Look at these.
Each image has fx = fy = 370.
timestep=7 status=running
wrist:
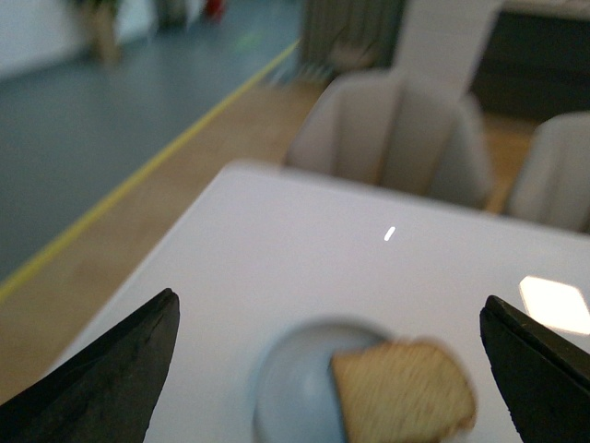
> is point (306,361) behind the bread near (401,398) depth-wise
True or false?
True
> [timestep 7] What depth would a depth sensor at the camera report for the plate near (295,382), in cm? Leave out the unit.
41.6
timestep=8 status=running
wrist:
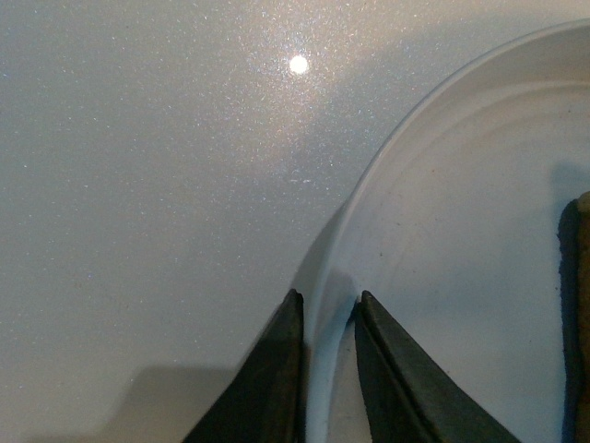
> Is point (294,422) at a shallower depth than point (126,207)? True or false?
True
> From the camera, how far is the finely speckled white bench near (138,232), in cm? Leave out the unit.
10.5
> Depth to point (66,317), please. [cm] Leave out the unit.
10.1
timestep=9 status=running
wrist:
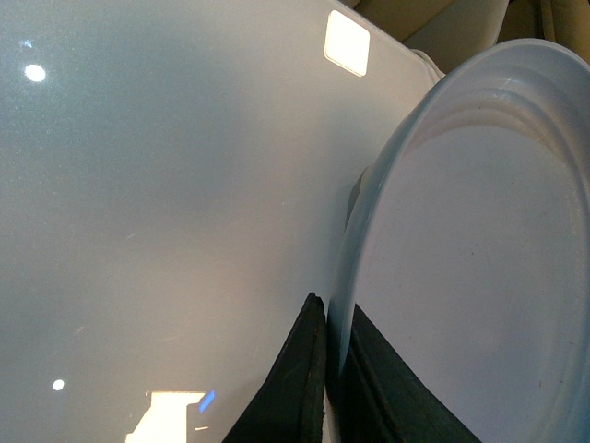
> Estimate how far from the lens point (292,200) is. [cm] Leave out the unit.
45.0
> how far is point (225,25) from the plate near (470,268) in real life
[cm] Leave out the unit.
42.2
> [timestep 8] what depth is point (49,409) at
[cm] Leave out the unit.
9.9
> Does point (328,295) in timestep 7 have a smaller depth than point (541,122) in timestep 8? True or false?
False
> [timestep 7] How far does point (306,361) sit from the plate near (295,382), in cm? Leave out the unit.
2.8
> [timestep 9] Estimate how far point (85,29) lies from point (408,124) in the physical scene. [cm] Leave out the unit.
38.9
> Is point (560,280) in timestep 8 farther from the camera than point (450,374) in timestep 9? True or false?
False
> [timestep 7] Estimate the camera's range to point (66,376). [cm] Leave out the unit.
6.7
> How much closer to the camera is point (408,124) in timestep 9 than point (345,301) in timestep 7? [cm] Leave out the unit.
43.5
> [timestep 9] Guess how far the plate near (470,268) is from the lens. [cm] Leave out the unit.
14.1
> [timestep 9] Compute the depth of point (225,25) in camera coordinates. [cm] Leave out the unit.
43.9
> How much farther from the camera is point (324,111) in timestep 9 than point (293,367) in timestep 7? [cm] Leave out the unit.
7.1
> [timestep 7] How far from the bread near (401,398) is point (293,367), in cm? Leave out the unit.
12.4
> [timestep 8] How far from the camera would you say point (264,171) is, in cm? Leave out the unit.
10.9
